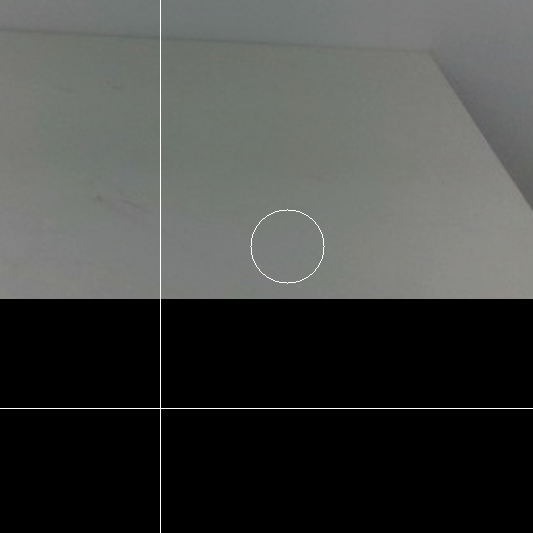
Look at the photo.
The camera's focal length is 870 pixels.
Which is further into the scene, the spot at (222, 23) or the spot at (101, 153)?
the spot at (222, 23)
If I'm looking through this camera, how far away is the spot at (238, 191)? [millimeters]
about 468 mm
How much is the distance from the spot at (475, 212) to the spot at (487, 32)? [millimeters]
about 236 mm
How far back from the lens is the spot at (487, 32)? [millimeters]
about 668 mm
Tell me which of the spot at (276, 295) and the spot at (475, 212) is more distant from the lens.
the spot at (475, 212)
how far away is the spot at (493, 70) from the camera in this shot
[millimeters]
about 684 mm
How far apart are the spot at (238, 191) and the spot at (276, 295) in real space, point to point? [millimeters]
about 88 mm
